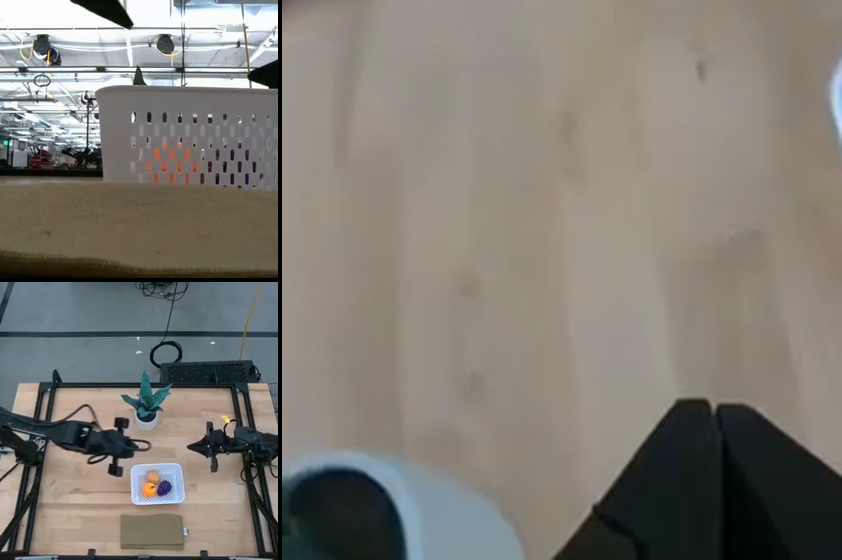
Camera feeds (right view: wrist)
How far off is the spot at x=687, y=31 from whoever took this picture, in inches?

16.9 inches.

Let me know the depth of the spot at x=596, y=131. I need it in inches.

17.1 inches.

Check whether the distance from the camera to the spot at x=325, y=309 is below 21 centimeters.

No.

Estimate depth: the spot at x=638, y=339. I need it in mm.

383 millimeters.

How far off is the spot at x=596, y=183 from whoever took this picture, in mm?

424 millimeters.

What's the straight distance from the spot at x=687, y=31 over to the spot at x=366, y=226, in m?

0.196 meters.

